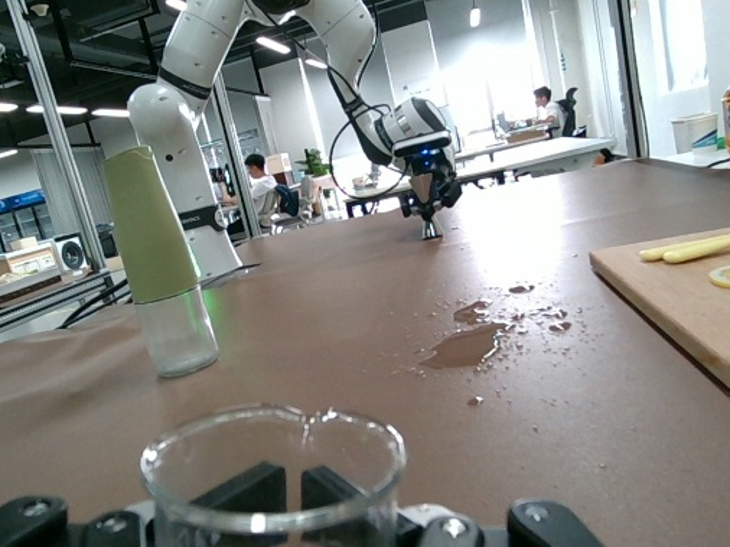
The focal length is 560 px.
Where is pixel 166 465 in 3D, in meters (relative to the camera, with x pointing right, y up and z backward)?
(-0.043, -0.041, -0.117)

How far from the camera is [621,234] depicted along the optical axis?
2.464ft

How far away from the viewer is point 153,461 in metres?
0.115

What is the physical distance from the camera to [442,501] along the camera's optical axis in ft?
0.920

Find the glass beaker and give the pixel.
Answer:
(273, 495)

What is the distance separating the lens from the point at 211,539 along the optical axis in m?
0.095

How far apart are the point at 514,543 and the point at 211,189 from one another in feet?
3.530

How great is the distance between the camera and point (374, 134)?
107.9 cm

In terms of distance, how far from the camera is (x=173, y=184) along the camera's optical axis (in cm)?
105.6

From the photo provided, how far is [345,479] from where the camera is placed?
12.8 cm

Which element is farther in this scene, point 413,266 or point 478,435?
point 413,266

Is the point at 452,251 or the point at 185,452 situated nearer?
the point at 185,452

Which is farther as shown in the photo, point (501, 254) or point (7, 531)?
point (501, 254)

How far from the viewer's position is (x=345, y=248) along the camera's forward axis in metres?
1.171

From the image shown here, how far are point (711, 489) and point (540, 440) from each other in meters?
0.086

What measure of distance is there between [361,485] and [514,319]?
1.369ft

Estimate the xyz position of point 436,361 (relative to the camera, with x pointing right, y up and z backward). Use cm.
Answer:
(5.8, -7.2, -46.1)

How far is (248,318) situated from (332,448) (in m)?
0.637
